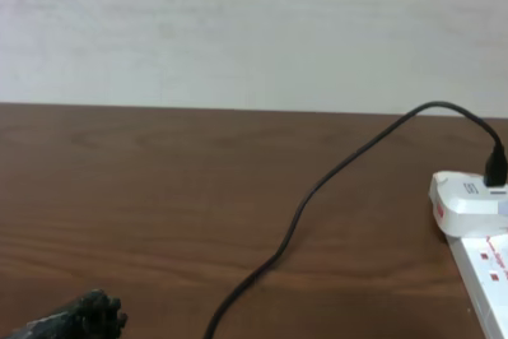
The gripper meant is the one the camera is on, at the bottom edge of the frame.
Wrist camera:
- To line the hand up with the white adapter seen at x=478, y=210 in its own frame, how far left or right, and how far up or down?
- The alignment correction needed for the white adapter seen at x=478, y=210 in the tool frame is 13.0 centimetres to the right and 8.9 centimetres down.
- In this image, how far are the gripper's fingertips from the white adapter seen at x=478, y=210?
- The Euclidean distance from the gripper fingertips to the white adapter seen at x=478, y=210 is 26.6 centimetres.
